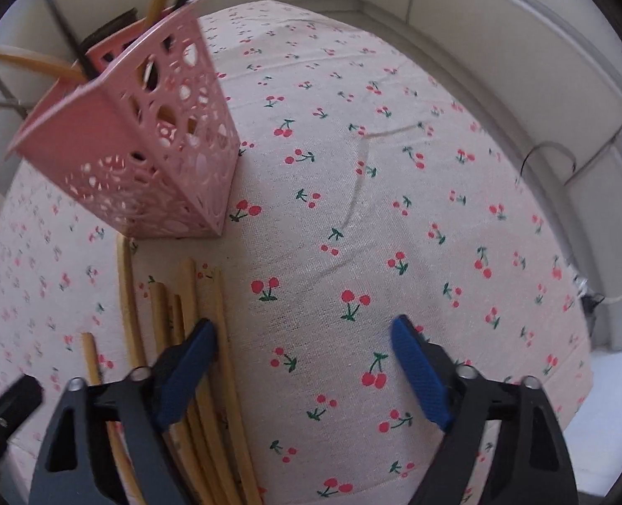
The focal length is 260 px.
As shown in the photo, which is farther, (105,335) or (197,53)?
(105,335)

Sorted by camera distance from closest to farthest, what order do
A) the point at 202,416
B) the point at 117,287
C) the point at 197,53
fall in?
the point at 197,53 < the point at 202,416 < the point at 117,287

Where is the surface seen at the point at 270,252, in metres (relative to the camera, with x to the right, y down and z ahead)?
(-0.020, 0.000, 0.127)

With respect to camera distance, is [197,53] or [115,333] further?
[115,333]

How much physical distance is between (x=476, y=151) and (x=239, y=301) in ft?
0.62

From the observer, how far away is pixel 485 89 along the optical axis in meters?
0.48

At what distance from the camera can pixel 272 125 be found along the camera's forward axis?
15.7cm

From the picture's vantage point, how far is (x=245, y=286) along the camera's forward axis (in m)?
0.12

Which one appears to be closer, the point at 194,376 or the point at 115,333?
the point at 194,376

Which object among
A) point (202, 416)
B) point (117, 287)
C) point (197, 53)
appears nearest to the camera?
point (197, 53)

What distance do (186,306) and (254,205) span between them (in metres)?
0.07

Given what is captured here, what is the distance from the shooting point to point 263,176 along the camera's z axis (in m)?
0.14

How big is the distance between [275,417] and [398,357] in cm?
6.3

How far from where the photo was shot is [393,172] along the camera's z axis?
143 millimetres

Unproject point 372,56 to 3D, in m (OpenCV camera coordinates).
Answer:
(0.062, -0.194, 0.193)

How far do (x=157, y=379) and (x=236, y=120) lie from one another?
166 millimetres

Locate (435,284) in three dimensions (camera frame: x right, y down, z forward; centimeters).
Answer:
(6.4, 1.6, 12.0)

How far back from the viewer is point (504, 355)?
10.5 centimetres

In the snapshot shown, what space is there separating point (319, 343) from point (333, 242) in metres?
0.05

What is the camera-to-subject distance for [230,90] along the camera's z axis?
0.17 m

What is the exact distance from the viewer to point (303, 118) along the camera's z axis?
159 millimetres

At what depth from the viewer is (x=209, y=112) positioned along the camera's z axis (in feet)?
0.33

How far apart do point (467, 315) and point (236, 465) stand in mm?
142
